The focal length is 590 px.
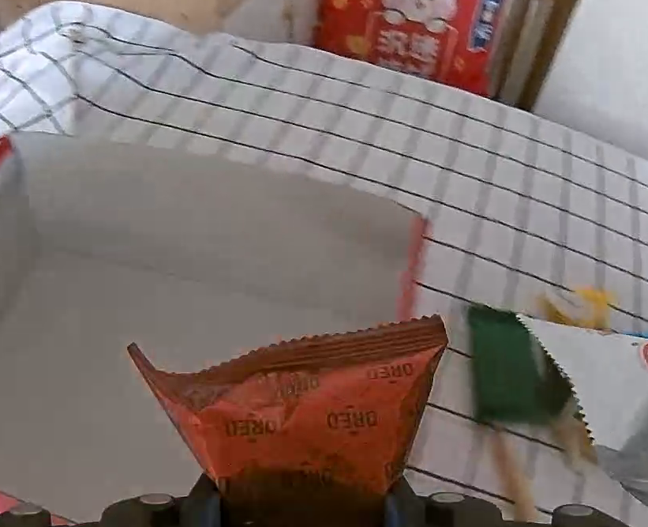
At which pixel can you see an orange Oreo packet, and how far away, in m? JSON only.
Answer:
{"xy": [308, 420], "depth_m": 0.101}

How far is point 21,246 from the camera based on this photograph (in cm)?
38.2

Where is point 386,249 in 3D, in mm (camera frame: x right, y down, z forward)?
(37, -9, 350)

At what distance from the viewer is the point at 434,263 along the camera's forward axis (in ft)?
1.465

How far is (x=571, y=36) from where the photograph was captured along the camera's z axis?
1.068 metres

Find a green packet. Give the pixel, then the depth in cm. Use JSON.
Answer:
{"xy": [505, 373], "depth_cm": 37.8}

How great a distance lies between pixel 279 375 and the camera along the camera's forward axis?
0.101m

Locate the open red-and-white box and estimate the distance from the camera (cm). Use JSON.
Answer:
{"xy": [181, 310], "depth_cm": 39.0}

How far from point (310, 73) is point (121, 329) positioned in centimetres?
35.3

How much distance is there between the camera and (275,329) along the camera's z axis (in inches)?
15.23

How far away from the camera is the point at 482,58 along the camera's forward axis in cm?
104.7

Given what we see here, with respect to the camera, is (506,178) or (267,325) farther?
(506,178)

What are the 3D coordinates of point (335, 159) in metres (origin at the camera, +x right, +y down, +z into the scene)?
(0.011, -0.091, 0.512)

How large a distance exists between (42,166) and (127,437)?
186mm

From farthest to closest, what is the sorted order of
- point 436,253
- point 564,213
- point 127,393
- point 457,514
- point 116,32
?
point 116,32 > point 564,213 > point 436,253 > point 127,393 > point 457,514

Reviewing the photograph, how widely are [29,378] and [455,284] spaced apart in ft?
1.012

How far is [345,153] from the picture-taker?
0.520 metres

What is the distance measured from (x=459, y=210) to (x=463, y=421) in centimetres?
19.3

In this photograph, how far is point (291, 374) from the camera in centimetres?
10.1

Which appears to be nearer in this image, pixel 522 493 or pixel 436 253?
pixel 522 493
